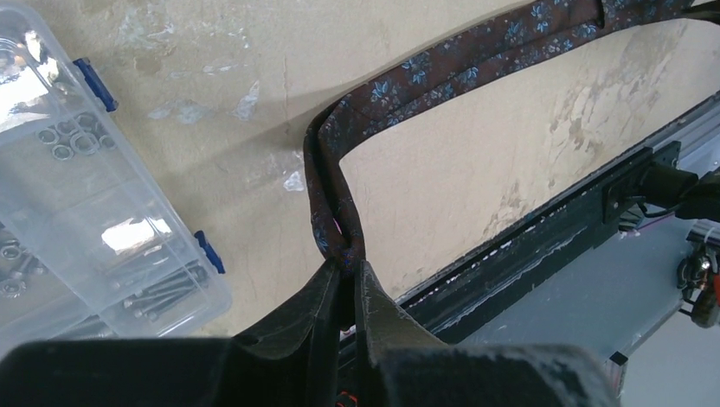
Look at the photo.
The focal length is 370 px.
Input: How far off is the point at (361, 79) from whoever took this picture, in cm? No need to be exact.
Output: 30 cm.
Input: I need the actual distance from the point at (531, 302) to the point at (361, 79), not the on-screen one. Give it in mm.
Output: 440 mm.
